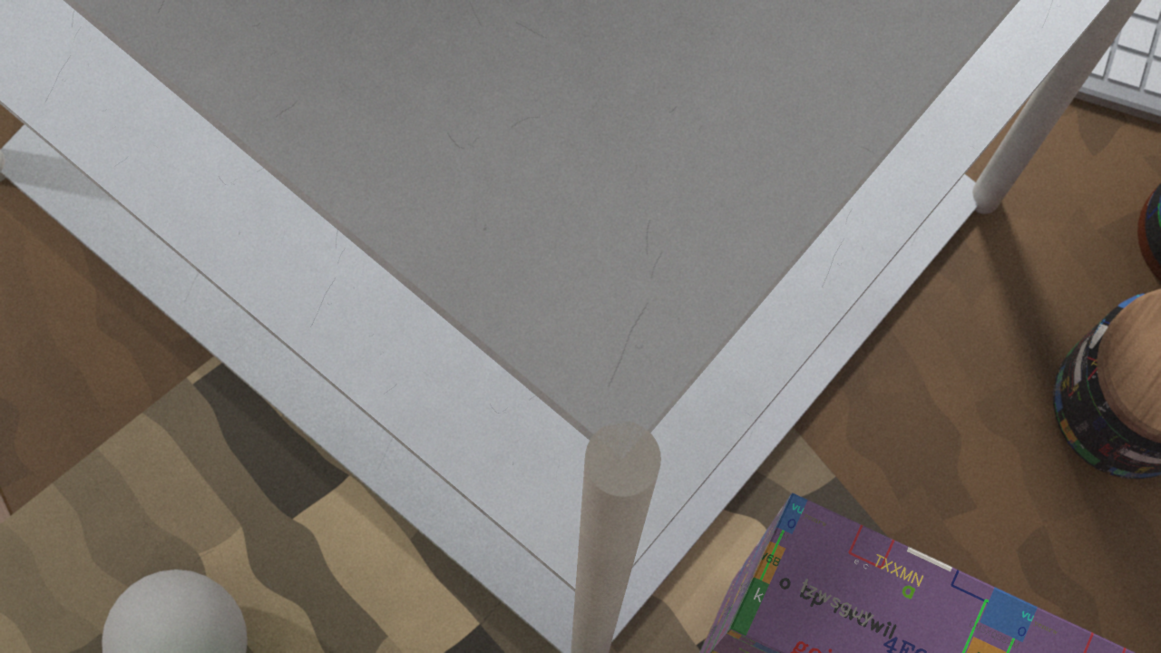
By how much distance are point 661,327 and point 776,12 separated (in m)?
0.075

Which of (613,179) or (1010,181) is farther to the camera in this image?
(1010,181)

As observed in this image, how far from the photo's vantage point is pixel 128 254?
109.5 cm

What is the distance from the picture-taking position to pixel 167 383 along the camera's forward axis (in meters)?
1.092

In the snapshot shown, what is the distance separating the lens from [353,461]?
107.2 centimetres

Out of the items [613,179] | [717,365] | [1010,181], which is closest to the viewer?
[613,179]

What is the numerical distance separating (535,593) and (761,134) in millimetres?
611

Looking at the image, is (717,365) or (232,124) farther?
(717,365)

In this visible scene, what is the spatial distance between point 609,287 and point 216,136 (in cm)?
35.8

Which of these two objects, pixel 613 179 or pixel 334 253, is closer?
pixel 613 179

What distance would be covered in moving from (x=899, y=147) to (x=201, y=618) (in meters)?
0.408

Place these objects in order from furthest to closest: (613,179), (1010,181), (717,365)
(1010,181)
(717,365)
(613,179)

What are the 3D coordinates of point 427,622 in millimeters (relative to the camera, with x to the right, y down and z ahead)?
(-74, 143, 1066)

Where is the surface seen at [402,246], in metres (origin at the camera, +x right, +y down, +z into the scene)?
(-0.038, -0.017, 0.468)

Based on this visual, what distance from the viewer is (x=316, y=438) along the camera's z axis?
107.5 centimetres

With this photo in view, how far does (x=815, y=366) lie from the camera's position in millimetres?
1085

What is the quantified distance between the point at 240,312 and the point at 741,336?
385 mm

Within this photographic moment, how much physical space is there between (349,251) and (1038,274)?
17.80 inches

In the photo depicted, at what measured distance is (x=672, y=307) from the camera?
46.6cm

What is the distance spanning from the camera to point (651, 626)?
3.499 feet

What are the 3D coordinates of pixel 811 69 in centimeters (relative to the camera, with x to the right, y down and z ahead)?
(5.0, -5.6, 47.8)

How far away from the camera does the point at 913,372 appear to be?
43.18 inches

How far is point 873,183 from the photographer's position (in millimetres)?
790
